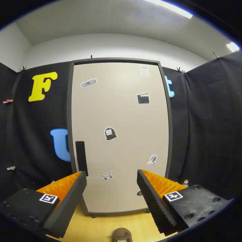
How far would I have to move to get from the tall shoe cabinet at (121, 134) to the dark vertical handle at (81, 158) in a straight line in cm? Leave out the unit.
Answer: 17.7
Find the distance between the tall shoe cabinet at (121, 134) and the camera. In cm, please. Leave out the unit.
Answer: 38.4
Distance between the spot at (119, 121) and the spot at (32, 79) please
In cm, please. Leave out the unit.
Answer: 98.3
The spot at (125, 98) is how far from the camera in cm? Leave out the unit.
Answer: 39.1
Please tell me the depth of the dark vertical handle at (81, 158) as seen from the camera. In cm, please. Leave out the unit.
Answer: 36.4
